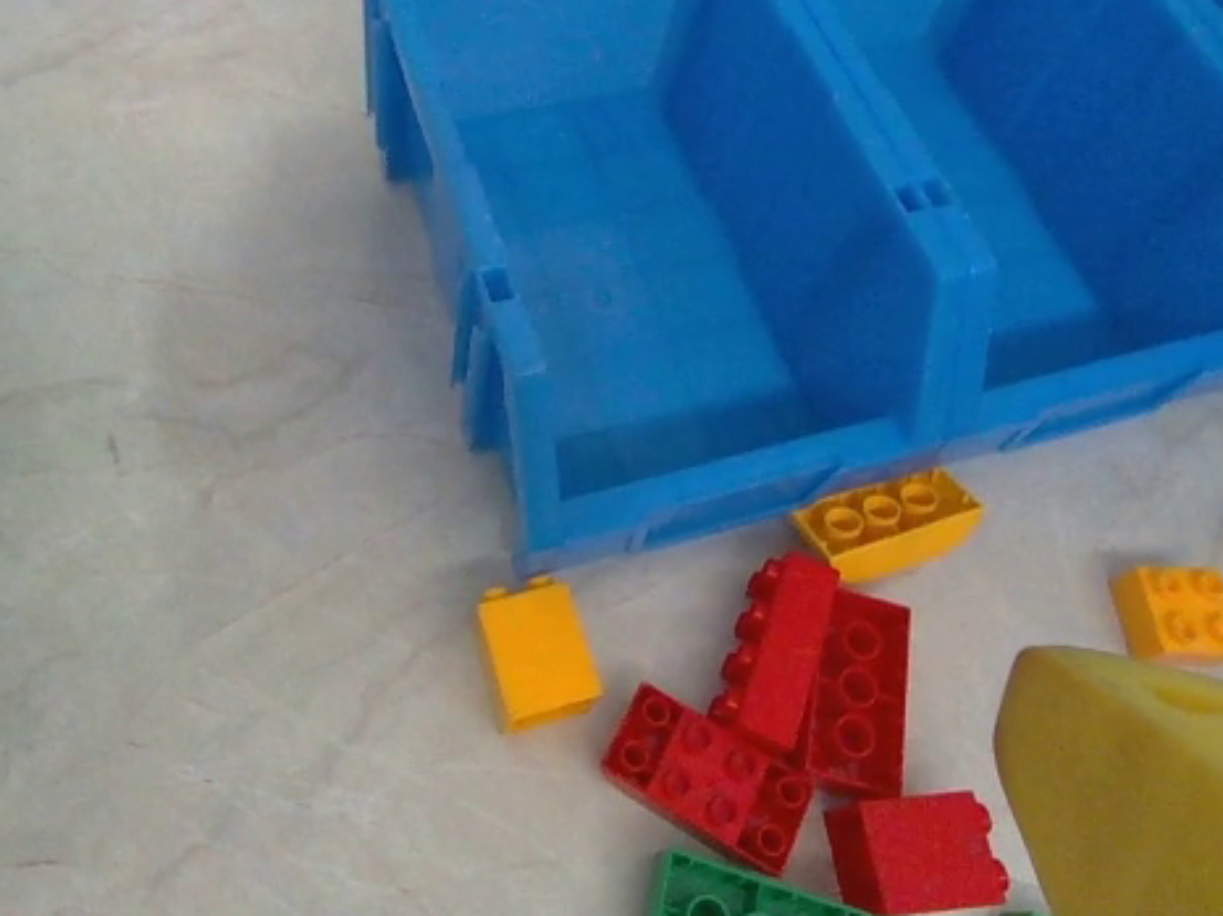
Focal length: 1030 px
- To place the yellow brick seen at column 547, row 675 at the blue bin seen at column 828, row 177, which direction across the image would it travel, left or right?
- right
- Regarding the picture, is the yellow brick seen at column 547, row 675 down or up from the blue bin seen at column 828, row 177?
- down
- Is the yellow brick seen at column 547, row 675 narrow enough to be grasped by fingers that can open only to 1.5cm? True or false?
- false
